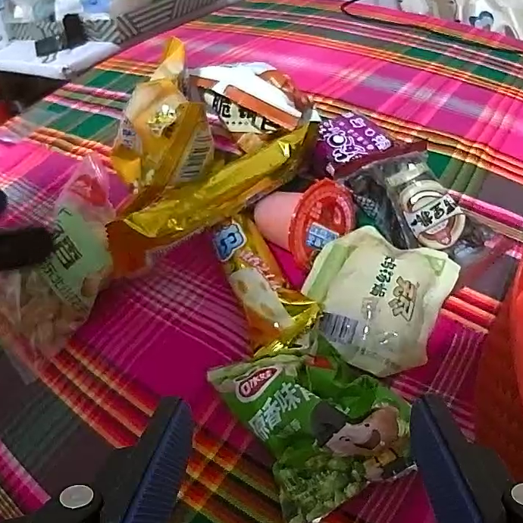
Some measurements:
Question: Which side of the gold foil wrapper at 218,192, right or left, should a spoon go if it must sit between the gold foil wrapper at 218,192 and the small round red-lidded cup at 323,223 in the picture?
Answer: right

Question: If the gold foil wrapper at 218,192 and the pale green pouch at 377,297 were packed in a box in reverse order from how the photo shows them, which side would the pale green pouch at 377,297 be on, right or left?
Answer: left

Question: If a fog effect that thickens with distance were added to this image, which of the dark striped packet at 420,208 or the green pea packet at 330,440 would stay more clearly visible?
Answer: the green pea packet

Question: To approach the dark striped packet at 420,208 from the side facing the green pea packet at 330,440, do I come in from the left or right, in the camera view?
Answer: left

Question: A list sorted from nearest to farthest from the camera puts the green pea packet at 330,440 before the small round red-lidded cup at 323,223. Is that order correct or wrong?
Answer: correct

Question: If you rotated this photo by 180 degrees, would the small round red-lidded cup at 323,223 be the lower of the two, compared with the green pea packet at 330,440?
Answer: yes

